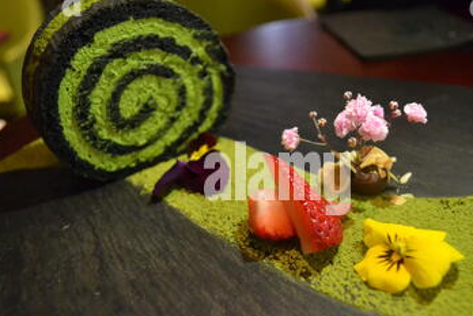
Question: The surface at <330, 229>: more than 300 mm from the lens or not? Yes or no?
Answer: No

Question: Now determine: the green matcha sponge cake near <124, 82> or the red strawberry near <305, 209>, which is farther from the camera?
Answer: Farther: the green matcha sponge cake

Question: which is deeper the surface at <294, 85> or the yellow pansy flower near <404, 256>
Answer: The surface at <294, 85> is further.

Question: Estimate the camera's range to the surface at <131, 61>.
Answer: 263 mm.

Question: What's the z-distance of the surface at <90, 283> from the camera?
Answer: Its depth is about 224 mm.

